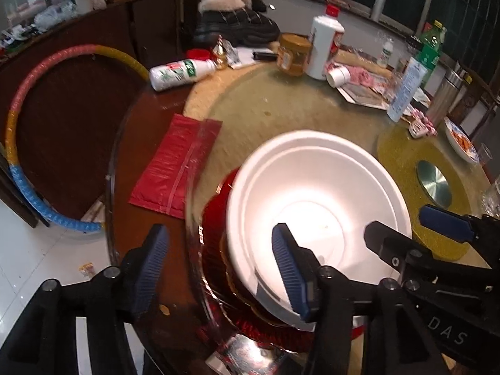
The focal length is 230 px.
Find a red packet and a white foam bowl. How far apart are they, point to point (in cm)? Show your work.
Red packet: pixel (176, 163), depth ≈ 31.5 cm
White foam bowl: pixel (319, 200), depth ≈ 19.5 cm
Offset in the image plane ≈ 15.8 cm
Depth offset = 31.5 − 19.5 = 12.0 cm
Straight-line distance = √(offset in the image plane² + depth offset²) = √(15.8² + 12.0²) = 19.8 cm
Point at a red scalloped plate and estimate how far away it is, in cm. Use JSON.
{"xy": [216, 222], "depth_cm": 19.3}
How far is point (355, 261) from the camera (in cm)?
15.7
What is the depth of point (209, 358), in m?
0.168
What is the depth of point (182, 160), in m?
0.318
